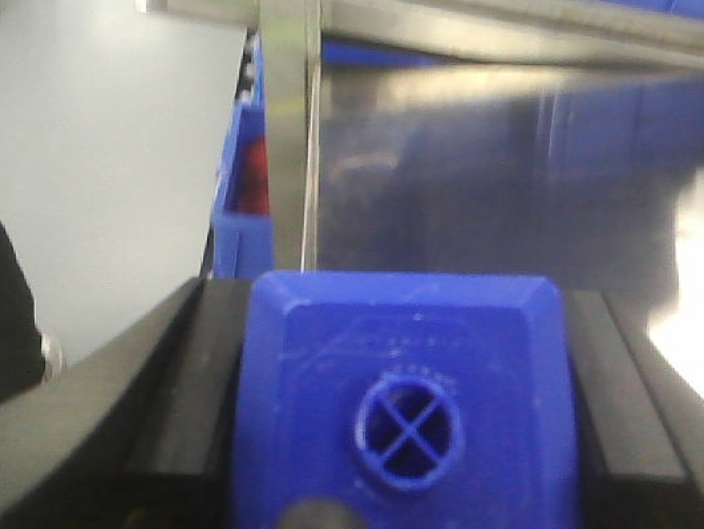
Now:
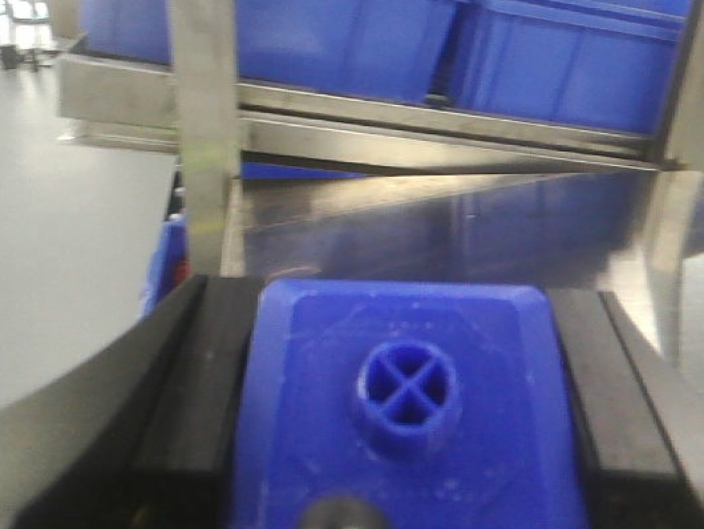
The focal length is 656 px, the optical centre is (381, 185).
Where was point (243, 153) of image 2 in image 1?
[325, 32]
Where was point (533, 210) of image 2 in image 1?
[638, 113]
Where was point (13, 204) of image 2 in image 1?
[86, 70]
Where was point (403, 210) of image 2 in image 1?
[493, 105]
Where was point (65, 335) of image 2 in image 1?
[138, 203]
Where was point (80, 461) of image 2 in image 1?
on the gripper
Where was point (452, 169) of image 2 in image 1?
[550, 61]
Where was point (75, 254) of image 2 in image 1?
[145, 125]
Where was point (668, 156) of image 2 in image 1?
out of view
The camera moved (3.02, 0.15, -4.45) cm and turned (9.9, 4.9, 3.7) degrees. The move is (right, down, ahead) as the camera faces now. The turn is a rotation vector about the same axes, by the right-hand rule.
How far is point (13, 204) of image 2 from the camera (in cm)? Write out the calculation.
In image 1: (86, 70)
Lens distortion: small
Corrected for the turn = (86, 70) rotated by (-9.9, -4.9, -3.7) degrees = (17, 204)
Parallax in x = 17 − 13 = 4 px, too small to triangulate
Depth ≈ 212.6 cm
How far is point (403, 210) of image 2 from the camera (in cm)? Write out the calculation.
In image 1: (493, 105)
Lens distortion: small
Corrected for the turn = (493, 105) rotated by (-9.9, -4.9, -3.7) degrees = (434, 214)
Parallax in x = 434 − 403 = 31 px
Pixels from centre = 434 − 381 = 53 px
Depth = (focal length × move right − pixels from centre × move ahead) ÷ parallax = (656 × 3.02 − 53 × (-4.45)) ÷ 31 = (1981.12 − (-235.85)) ÷ 31 = 2216.97 ÷ 31 = 71.5 cm
